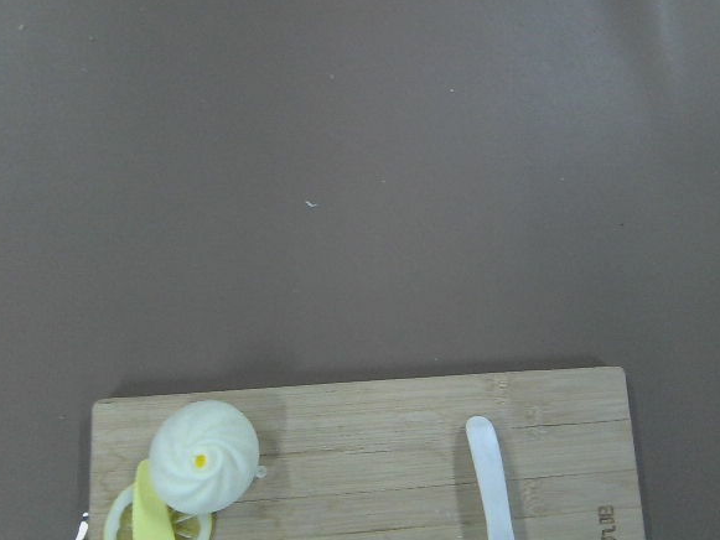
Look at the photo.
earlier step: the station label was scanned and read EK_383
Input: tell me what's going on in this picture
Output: a light wooden board sits on a dark brownish surface, cut off by the bottom of the view. on its left is a round white bun-like thing with swirled ridges and a yellow dot, next to some yellow pieces. a slim white handle-like item lies on the right side.
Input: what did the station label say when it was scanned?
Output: it read EK_383
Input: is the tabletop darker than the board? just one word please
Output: yes
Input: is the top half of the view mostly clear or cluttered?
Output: it's mostly clear, with just a few tiny specks on the surface.
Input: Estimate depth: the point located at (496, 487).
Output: about 13.2 inches
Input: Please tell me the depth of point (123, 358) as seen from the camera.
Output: about 14.2 inches
